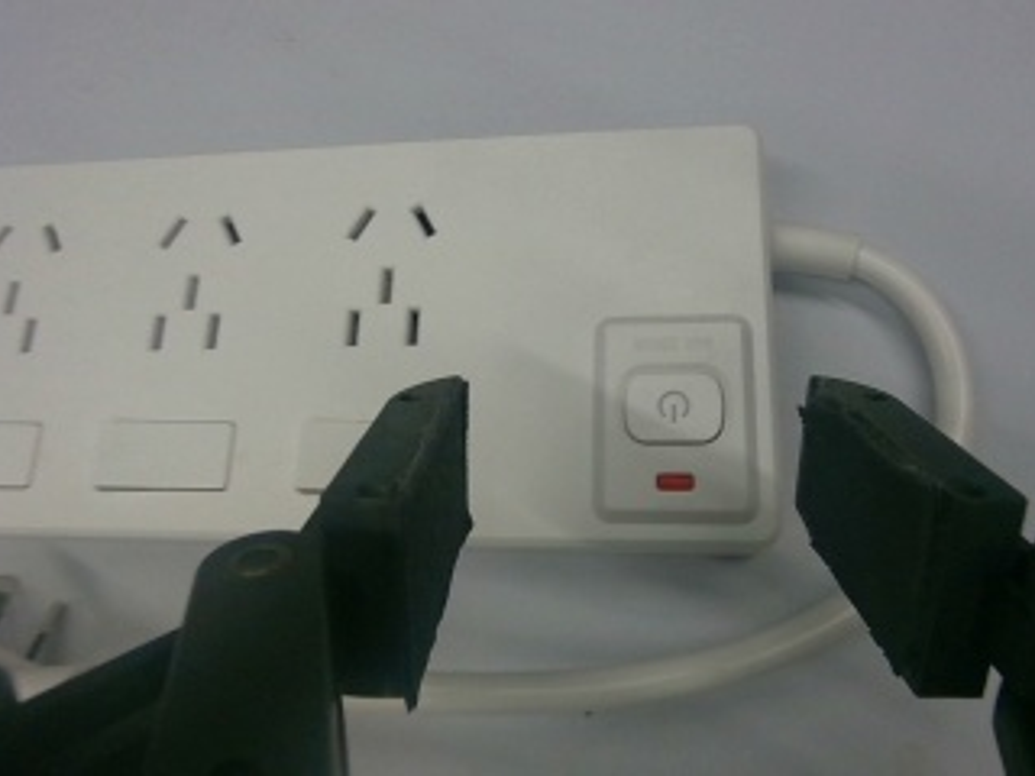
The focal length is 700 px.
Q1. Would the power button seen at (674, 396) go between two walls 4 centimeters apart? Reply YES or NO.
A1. YES

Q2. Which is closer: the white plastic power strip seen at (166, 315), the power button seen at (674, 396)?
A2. power button

